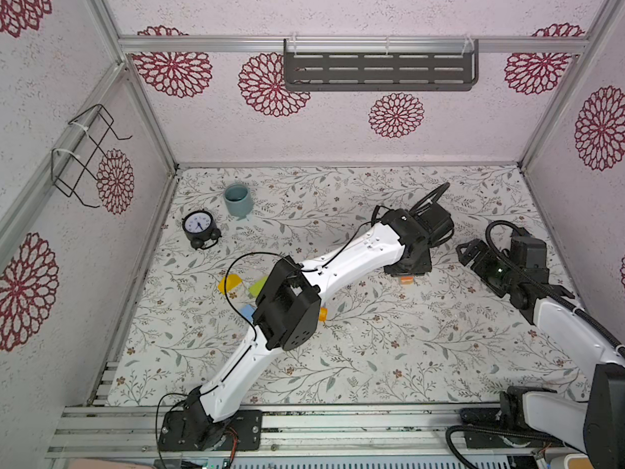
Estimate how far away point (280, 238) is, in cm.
105.6
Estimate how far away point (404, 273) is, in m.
0.804
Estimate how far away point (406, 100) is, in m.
1.109
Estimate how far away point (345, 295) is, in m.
0.950
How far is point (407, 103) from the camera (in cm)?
111.9
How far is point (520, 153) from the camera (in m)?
1.255
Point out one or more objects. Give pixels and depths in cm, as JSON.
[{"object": "black alarm clock", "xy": [199, 226], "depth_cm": 105.0}, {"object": "teal ceramic cup", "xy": [239, 202], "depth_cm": 105.8}]
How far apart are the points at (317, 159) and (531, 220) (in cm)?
69.2
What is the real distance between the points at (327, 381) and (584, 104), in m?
0.969
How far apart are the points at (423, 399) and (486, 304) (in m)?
0.286
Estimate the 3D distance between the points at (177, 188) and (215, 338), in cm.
53.3
